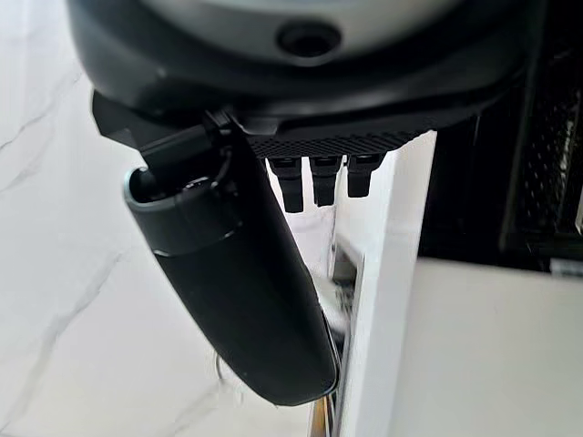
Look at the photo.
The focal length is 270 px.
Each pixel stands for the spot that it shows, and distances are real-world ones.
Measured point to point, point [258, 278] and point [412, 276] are thirty-one centimetres apart.
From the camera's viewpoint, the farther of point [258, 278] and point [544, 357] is point [544, 357].
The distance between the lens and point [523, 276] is thirty-seven centimetres.
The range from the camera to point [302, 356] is eight centimetres.
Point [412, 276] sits thirty-three centimetres from the camera.
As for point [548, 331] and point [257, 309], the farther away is point [548, 331].
